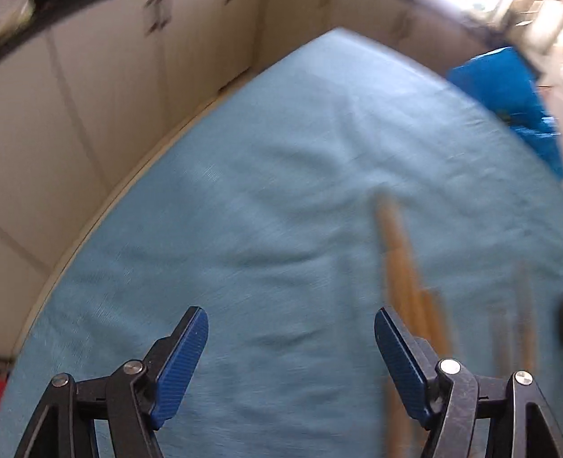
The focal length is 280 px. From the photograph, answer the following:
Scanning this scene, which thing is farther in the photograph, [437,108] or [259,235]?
[437,108]

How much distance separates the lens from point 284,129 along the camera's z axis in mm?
236

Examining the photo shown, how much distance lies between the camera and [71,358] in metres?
0.12

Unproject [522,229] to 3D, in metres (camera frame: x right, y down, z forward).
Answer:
(0.296, -0.003, 0.243)

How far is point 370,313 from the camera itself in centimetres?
16.7

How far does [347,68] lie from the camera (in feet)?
1.07

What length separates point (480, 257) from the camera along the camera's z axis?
8.16 inches

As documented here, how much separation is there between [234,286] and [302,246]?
2.06 inches

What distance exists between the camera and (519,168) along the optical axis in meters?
0.31

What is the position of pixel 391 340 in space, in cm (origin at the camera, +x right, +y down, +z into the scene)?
(4.1, 4.2, 9.1)

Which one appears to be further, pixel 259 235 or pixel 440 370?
pixel 259 235

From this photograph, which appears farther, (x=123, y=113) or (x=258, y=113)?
(x=123, y=113)

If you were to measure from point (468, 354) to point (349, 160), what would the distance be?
191 mm

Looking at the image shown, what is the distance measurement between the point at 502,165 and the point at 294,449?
42.4 cm

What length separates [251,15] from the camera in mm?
1114

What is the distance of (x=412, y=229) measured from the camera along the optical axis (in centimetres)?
20.7

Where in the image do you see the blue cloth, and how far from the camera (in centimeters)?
[277,189], 20.2 centimeters

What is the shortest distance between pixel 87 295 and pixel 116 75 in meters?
0.84
